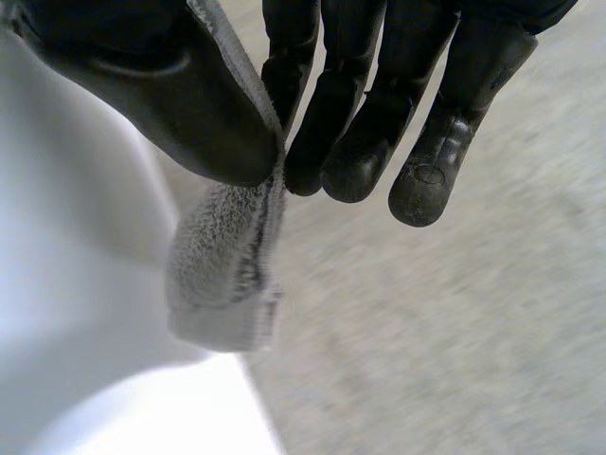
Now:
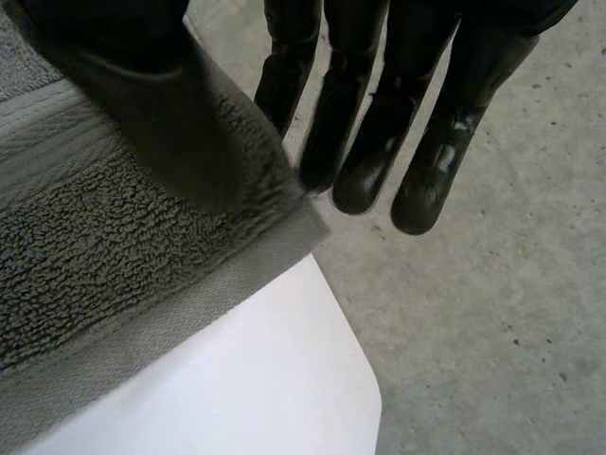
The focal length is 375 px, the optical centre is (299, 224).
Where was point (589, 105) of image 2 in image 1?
[502, 310]
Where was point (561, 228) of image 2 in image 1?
[494, 417]
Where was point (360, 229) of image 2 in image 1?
[316, 407]
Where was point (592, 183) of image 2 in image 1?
[514, 377]
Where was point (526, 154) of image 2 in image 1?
[457, 347]
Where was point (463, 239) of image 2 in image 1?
[409, 422]
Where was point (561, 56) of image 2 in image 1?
[476, 269]
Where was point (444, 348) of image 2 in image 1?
out of view
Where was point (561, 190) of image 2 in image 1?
[490, 381]
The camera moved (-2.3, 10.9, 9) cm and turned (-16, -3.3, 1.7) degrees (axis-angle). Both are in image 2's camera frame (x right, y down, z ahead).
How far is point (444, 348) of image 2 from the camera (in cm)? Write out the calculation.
Match in image 1: out of view, so can't triangulate
Depth ≈ 55.3 cm
